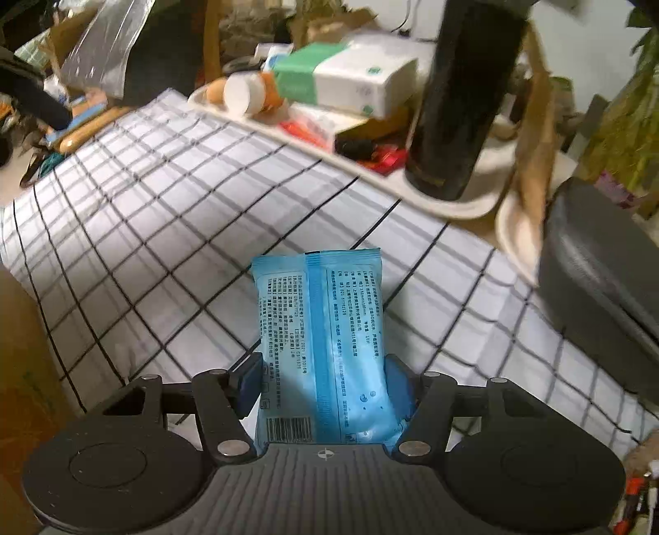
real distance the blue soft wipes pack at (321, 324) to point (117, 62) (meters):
0.67
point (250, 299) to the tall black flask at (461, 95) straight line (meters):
0.22
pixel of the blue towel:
Not in the image
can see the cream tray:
Yes
